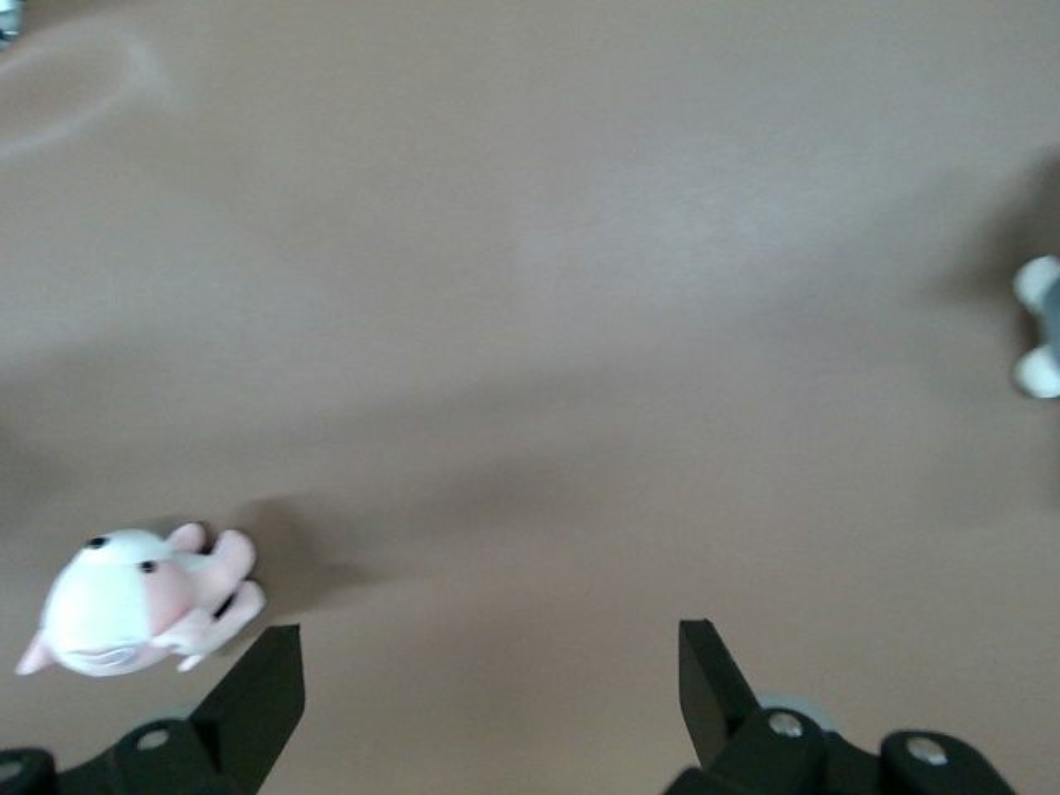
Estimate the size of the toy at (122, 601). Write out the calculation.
Physical size ≈ 18.0 cm
Edge pixels: (46, 606), (262, 592)
Size in the image = √((262 − 46)² + (606 − 592)²) = 216 px
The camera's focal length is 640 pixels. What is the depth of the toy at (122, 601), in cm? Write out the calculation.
Distance from the camera = focal length × physical size ÷ size in the image = 640 × 18.0 ÷ 216 = 53.3 cm
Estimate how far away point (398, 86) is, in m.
0.550
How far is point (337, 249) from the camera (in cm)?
58.1
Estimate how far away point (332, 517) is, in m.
0.626
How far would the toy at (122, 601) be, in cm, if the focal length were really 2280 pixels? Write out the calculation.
Distance from the camera = focal length × physical size ÷ size in the image = 2280 × 18.0 ÷ 216 = 190.0 cm
